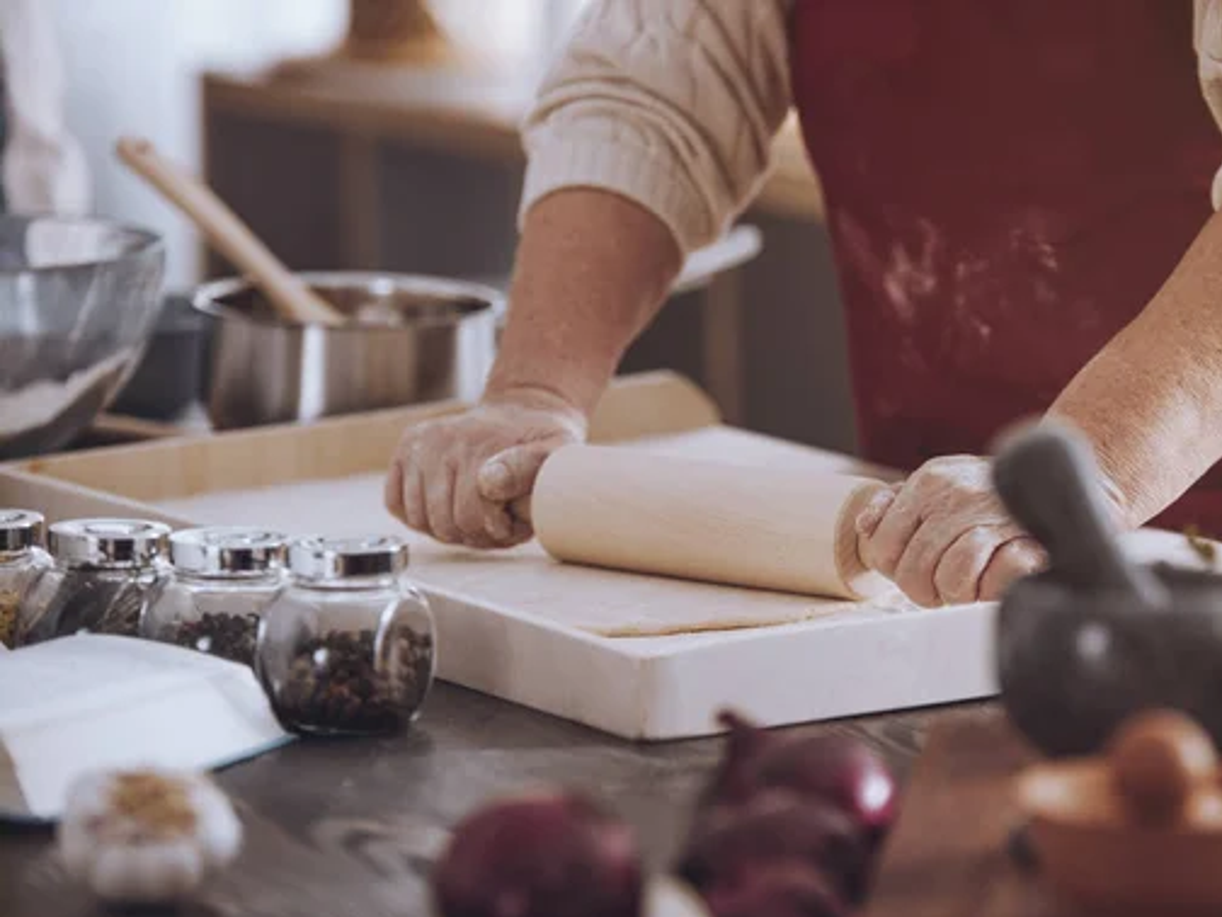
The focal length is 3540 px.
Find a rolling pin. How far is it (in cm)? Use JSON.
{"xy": [706, 520], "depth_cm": 197.0}
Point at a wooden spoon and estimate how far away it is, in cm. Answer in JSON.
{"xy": [229, 234], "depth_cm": 253.7}
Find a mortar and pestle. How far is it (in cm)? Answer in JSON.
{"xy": [1121, 619], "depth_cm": 140.8}
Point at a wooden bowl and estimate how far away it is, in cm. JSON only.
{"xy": [1174, 852], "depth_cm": 132.6}
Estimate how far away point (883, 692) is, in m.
1.750
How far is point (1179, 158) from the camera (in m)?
2.230
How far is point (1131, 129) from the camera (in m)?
2.235
